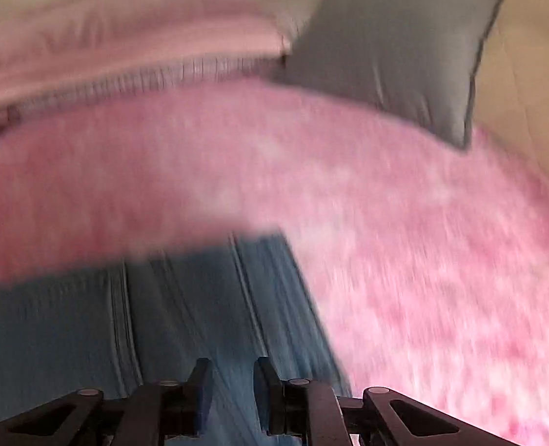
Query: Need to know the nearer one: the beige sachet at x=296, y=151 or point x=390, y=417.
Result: Beige sachet not found
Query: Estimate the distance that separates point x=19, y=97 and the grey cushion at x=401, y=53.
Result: 75.8 cm
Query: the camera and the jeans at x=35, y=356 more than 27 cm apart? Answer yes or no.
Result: No
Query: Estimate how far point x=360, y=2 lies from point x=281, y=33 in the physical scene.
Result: 19.9 cm
